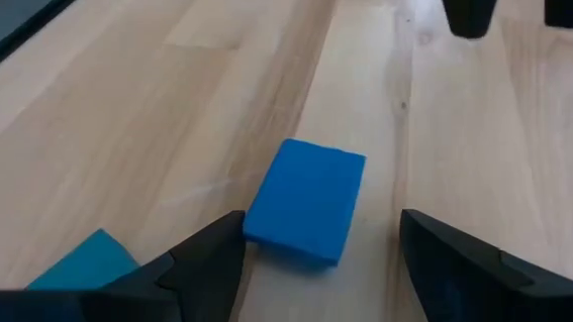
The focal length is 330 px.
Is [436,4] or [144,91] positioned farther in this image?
[436,4]

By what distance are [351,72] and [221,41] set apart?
7.7 centimetres

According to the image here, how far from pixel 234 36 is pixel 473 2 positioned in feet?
0.467

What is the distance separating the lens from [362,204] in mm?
120

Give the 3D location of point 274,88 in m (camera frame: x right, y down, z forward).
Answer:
(-0.006, -0.035, 0.161)

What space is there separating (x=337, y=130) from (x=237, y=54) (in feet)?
0.252

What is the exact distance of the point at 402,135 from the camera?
5.43 inches

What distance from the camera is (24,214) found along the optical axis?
4.99 inches

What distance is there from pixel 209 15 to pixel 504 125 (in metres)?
0.174

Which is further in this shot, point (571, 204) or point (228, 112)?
point (228, 112)

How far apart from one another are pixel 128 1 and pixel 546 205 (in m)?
0.261

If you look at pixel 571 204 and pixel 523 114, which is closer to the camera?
pixel 571 204

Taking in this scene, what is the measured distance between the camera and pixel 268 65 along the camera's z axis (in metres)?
0.172

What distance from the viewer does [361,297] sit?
0.328 feet

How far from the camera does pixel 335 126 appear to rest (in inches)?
5.64

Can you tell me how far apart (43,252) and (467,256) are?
0.135m

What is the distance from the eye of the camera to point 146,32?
0.657 ft

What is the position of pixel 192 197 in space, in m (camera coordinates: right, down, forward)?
(-0.036, 0.014, 0.126)

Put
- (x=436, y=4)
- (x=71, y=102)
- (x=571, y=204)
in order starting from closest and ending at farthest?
(x=571, y=204) < (x=71, y=102) < (x=436, y=4)

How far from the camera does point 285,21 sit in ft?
0.646

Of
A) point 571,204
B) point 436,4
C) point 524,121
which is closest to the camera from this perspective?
point 571,204

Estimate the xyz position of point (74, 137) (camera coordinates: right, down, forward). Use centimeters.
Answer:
(-9.7, -1.1, 15.0)

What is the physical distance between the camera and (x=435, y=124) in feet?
0.460
